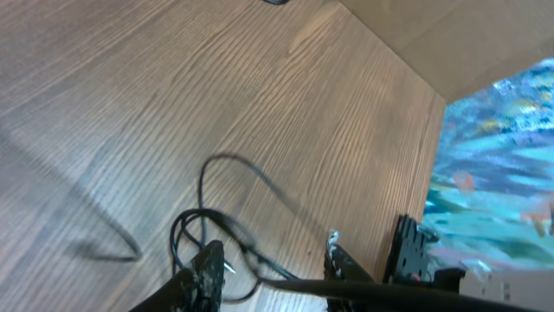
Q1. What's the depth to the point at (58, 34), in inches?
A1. It's about 15.2 in away.

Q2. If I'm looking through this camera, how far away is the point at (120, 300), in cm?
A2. Its depth is about 32.5 cm.

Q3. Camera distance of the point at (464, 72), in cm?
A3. Close to 69.1 cm.

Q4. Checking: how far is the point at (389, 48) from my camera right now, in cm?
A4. 72.6 cm, roughly.

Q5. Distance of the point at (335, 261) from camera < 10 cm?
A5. Yes.

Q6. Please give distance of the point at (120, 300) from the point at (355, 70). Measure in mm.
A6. I'd say 596 mm.

